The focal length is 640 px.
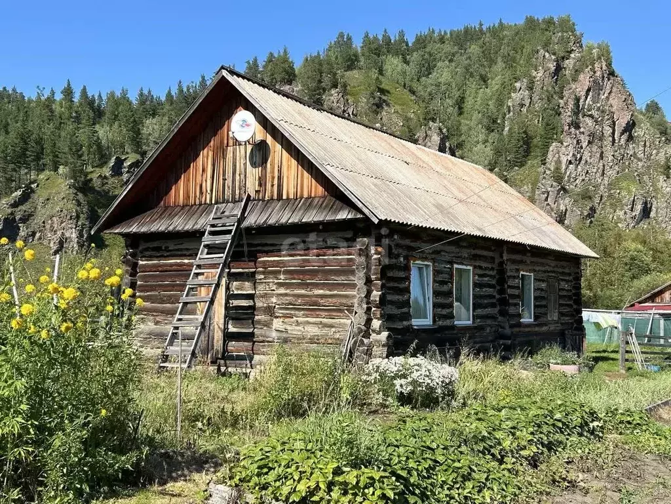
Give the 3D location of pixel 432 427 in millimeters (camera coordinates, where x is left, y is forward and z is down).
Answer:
(-1093, 7230, 1969)

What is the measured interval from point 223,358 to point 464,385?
560 centimetres

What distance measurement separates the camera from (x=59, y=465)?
213 inches

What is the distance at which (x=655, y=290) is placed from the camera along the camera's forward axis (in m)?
46.5

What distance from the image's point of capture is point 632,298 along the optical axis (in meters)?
53.7

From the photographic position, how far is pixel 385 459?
588cm

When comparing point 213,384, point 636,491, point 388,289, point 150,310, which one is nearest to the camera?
point 636,491

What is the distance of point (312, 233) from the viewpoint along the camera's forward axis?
45.3 ft

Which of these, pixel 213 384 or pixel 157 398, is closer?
pixel 157 398

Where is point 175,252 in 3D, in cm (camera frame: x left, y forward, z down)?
(386, 1558, 1)

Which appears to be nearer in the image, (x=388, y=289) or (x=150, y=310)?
(x=388, y=289)

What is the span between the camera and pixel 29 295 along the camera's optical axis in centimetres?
644

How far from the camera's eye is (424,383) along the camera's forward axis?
10453 millimetres

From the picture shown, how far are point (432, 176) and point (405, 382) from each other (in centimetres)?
898

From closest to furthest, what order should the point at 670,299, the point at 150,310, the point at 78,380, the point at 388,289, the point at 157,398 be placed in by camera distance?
the point at 78,380
the point at 157,398
the point at 388,289
the point at 150,310
the point at 670,299

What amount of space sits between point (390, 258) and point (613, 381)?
245 inches

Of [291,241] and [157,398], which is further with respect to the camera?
[291,241]

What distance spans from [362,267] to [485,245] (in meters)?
5.37

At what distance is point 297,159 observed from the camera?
14.1 meters

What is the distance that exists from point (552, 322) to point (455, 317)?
6813 millimetres

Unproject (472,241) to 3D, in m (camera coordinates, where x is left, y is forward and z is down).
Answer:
(-3.44, 16.22, -0.26)

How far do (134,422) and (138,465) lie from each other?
1.39ft

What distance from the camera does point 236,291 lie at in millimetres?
14500
